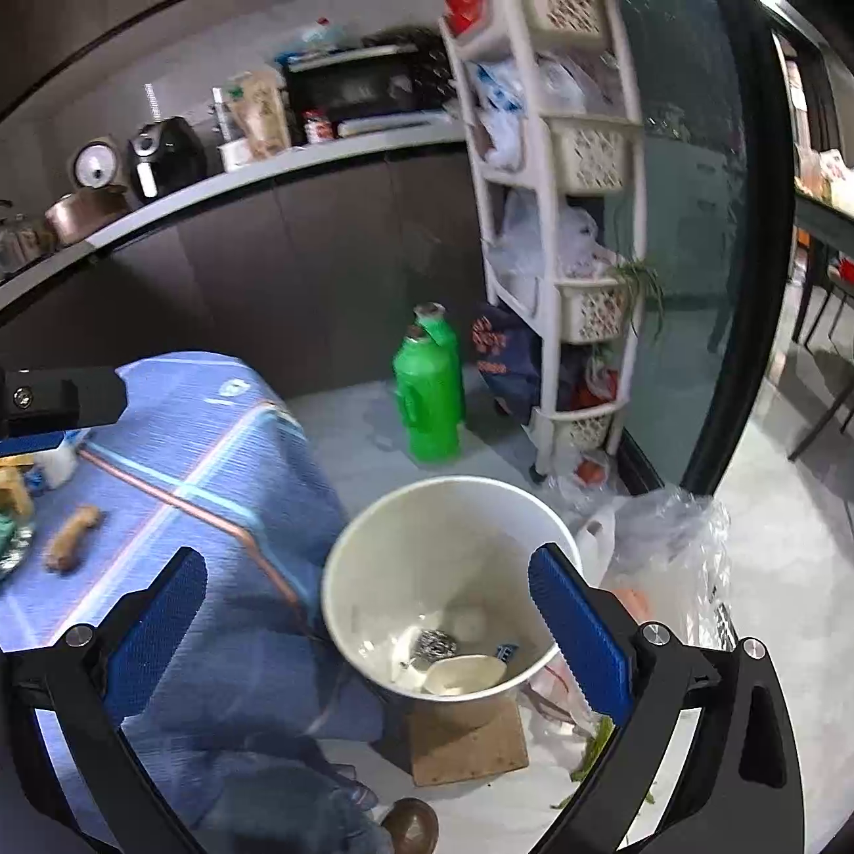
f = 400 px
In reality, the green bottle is fourteen centimetres wide.
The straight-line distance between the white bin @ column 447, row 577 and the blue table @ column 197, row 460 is thirty centimetres.
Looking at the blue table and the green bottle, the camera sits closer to the blue table.
